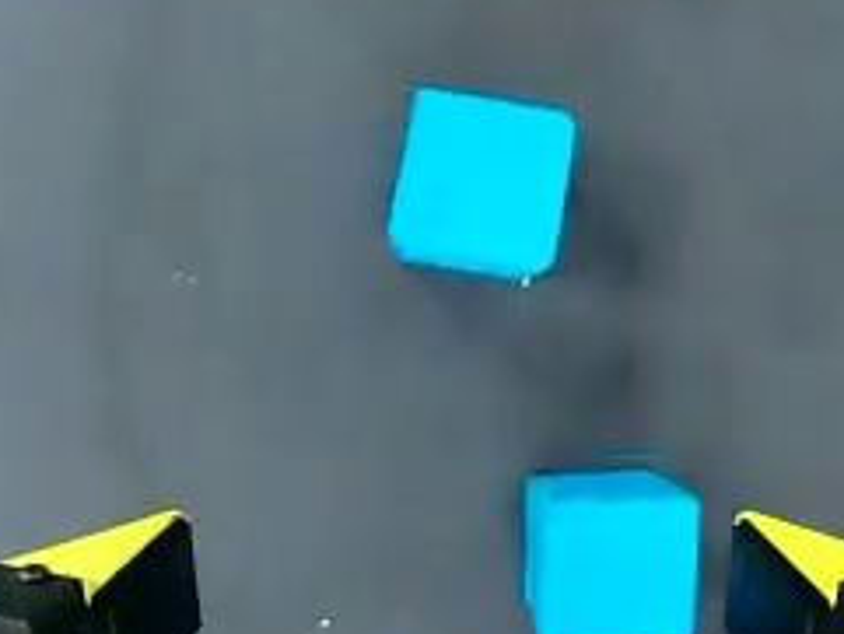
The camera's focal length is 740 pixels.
<question>How wide is the blue cube at (485, 159) from the gripper's point of view? [cm] Round it. Write numbers in words.</question>
<answer>Three centimetres</answer>
<question>How far does the blue cube at (485, 159) lie from the point of view of this shot? [cm] Round it. Write numbers in words.</question>
<answer>Thirteen centimetres</answer>
